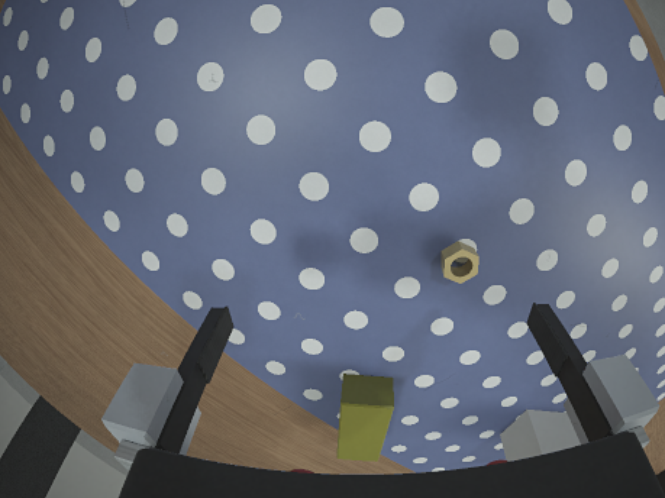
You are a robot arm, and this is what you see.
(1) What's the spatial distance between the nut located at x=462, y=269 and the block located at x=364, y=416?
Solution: Around 0.103 meters.
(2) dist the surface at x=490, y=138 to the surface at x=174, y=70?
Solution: Roughly 0.138 meters in a straight line.
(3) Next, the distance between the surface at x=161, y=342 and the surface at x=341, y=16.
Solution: Roughly 0.220 meters in a straight line.
